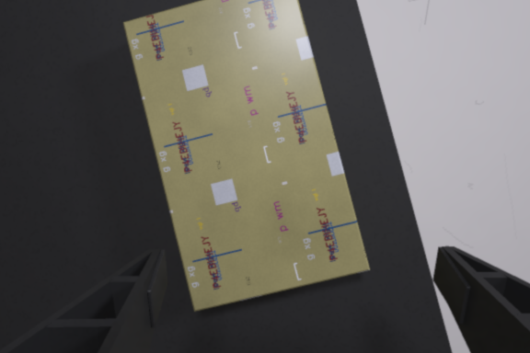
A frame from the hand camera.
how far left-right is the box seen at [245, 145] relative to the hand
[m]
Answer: 0.016m left
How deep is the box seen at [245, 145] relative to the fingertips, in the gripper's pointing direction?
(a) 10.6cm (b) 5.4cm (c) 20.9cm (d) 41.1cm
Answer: (a)
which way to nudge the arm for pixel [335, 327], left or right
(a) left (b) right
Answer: (b)
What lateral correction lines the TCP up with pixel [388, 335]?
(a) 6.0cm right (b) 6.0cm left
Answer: (a)
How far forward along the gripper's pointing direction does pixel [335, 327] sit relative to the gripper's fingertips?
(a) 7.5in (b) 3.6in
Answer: (b)
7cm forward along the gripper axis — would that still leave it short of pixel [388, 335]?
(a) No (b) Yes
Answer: (b)
